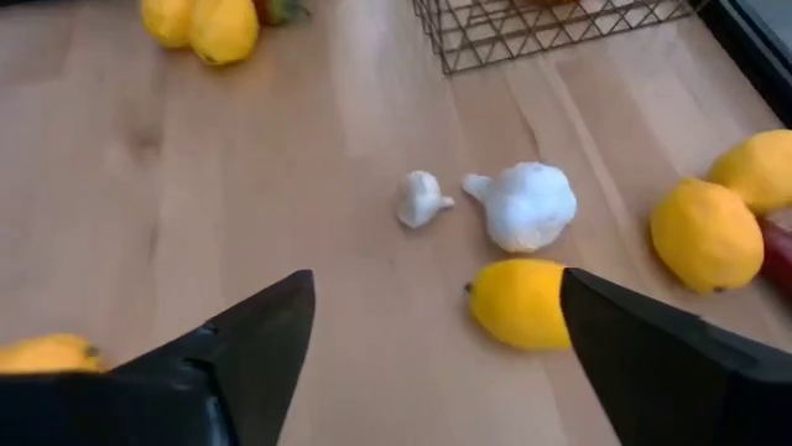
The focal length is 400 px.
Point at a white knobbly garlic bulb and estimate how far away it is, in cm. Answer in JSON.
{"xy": [422, 203], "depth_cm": 25.4}
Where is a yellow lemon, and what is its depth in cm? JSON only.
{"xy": [705, 227], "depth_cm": 22.7}
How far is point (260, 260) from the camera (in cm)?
27.1
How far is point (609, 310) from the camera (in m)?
0.084
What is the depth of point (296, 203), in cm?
28.9
